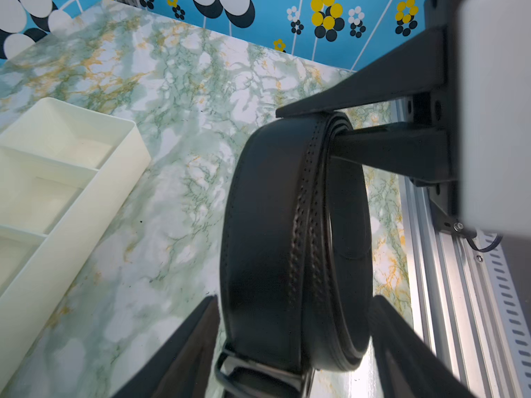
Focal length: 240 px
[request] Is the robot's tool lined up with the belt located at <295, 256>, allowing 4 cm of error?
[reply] Yes.
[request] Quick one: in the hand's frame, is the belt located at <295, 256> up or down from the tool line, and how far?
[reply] 2.0 cm up.
